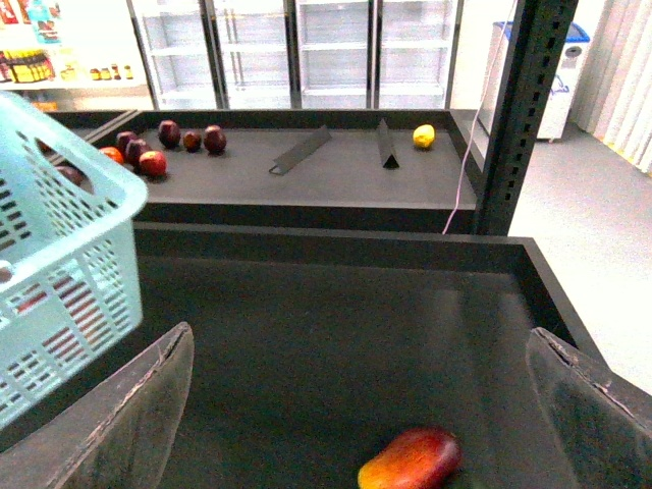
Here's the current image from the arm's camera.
Measured from the camera, point (391, 147) sits behind point (246, 457) by 79.5 cm.
Of the two, point (268, 473) and point (455, 366), the farther is point (455, 366).
Looking at point (53, 437) and point (559, 405), what sits nearer the lens is point (53, 437).
Point (53, 437) lies at a distance from point (455, 366) of about 60.8 cm.
Relative to the camera, point (11, 288) sits at a depth of 27.2 cm.
Between point (11, 288) and point (391, 147), the distance is 115.1 cm.
